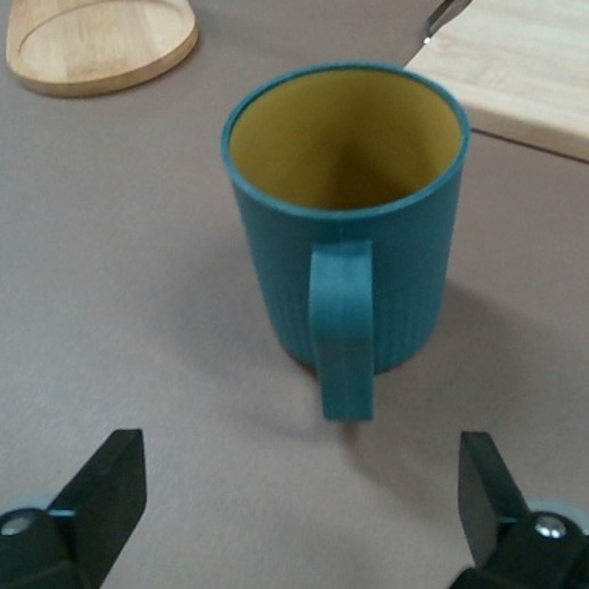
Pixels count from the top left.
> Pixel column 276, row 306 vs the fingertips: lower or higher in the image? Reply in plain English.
In the image, pixel column 276, row 306 appears higher than the fingertips.
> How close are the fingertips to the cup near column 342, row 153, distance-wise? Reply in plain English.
Distance from the claw tips to the cup is estimated at 13.4 centimetres.
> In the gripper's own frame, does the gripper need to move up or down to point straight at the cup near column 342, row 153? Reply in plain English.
In gripper coordinates, the vertical direction toward the cup near column 342, row 153 is up.
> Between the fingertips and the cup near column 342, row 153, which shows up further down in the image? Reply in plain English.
In the image, the fingertips appear further down.
